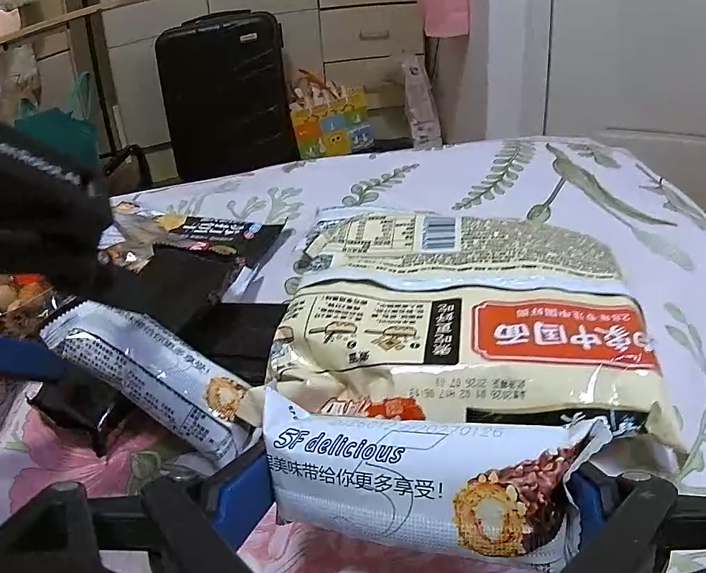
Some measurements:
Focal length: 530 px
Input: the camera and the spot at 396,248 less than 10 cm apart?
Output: Nope.
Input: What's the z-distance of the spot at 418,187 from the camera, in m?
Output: 0.413 m.
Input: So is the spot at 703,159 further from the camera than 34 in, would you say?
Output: Yep.
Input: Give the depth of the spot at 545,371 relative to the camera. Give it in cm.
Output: 17.3 cm.
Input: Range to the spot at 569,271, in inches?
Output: 8.8 in.
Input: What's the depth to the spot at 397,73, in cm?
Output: 170.5 cm.
